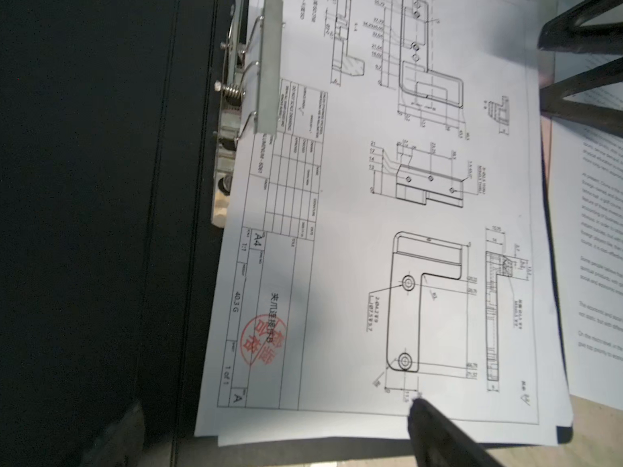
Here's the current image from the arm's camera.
Tell me the distance between the camera and the point at <469, 55>. (in cm) Tell me briefly.
Answer:
Depth: 21.2 centimetres.
Okay, the point at <410, 133> versus the point at <319, 191>: which one's closer to the camera? Answer in a sentence.
Answer:
The point at <319, 191> is in front.
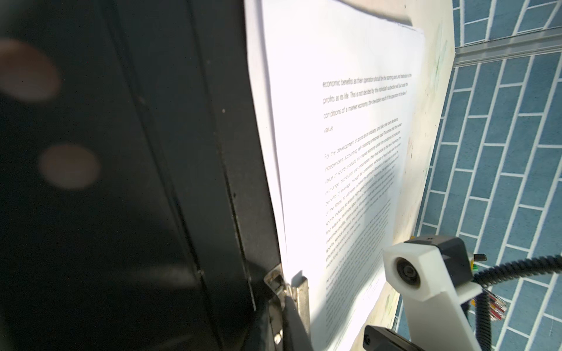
Tell me the distance between the camera and the point at <450, 316>. (in cm) Tell me briefly.
Answer:
Depth: 12.3 centimetres.
Okay, the point at <437, 59> versus the point at <427, 123>: which one's closer to the camera? Answer in a sentence.
Answer:
The point at <437, 59> is in front.
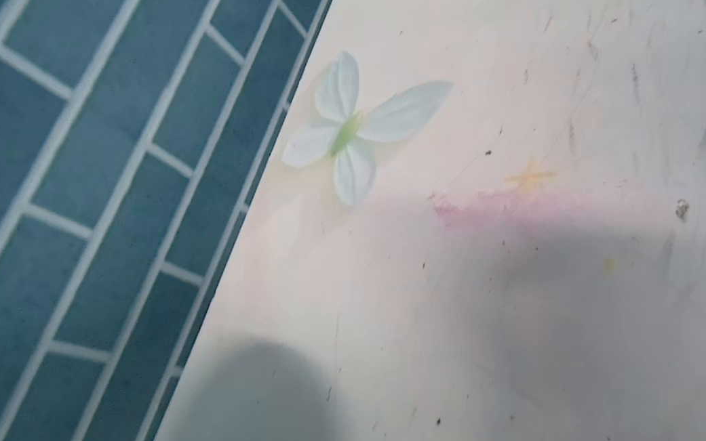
Tell me the distance between the camera and the point at <542, 45>. (in cm) Tell me briefly.
Answer:
Depth: 23.6 centimetres.
Okay, the point at <193, 23> versus the point at <342, 183>: which one's closer to the camera? Answer in a sentence.
Answer:
The point at <342, 183> is in front.
